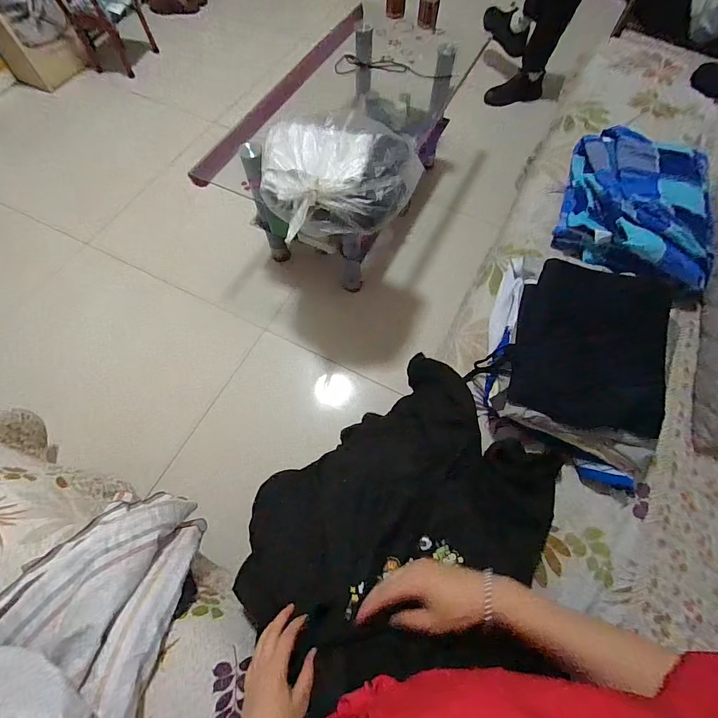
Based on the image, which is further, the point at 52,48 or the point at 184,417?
the point at 52,48

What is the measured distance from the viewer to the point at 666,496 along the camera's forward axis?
64.9 centimetres

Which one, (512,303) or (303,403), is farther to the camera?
(303,403)

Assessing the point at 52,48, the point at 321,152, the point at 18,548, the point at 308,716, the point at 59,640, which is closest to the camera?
the point at 308,716

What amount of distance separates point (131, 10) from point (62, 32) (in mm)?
353

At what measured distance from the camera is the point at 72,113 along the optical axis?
6.625 ft

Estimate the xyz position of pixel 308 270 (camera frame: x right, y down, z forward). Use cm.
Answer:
(-18.8, -32.7, 138.4)

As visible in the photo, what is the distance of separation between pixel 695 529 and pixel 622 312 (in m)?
0.394

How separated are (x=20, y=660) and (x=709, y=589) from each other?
992mm

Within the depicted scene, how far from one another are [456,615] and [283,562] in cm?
30.8

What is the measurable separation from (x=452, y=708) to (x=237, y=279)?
1.457 meters

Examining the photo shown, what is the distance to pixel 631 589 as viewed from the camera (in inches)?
23.48

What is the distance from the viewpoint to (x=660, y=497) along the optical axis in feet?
2.123

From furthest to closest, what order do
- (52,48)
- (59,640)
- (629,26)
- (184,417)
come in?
(52,48) > (629,26) > (184,417) > (59,640)

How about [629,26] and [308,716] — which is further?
[629,26]

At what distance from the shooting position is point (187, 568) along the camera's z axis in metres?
0.635

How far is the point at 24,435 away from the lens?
97.4cm

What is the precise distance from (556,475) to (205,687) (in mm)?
621

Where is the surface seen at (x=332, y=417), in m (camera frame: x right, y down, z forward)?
(-0.086, 0.188, 1.226)

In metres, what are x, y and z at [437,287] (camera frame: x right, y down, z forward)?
(0.282, -0.259, 1.358)

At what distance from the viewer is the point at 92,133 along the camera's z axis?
6.859 ft

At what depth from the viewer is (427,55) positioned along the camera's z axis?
4.183 feet

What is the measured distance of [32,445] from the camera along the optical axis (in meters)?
1.000
